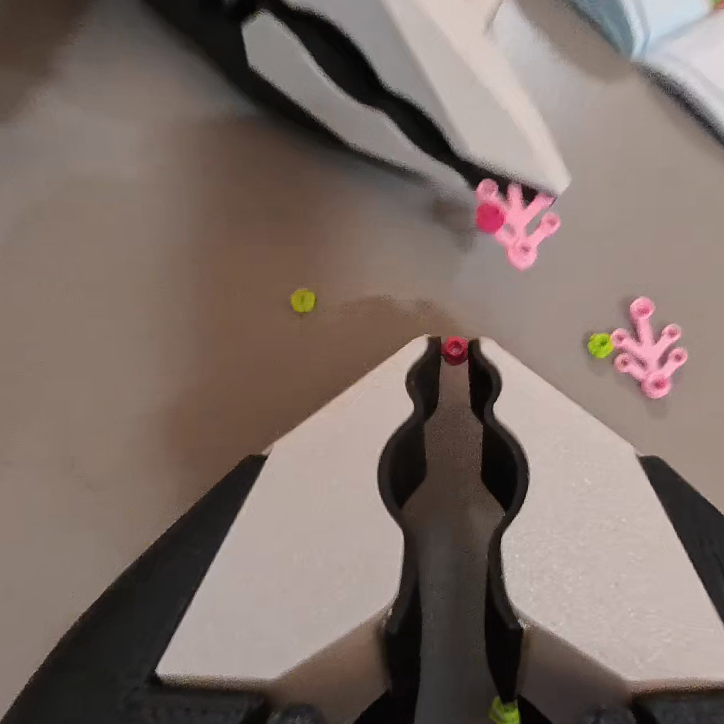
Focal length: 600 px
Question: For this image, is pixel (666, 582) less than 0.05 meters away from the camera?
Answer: No

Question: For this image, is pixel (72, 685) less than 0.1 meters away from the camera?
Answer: Yes

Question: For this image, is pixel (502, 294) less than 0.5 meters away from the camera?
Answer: Yes

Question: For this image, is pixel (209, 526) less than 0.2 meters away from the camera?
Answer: Yes

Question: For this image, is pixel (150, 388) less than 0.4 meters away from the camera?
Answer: Yes

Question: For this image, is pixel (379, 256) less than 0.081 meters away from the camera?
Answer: No

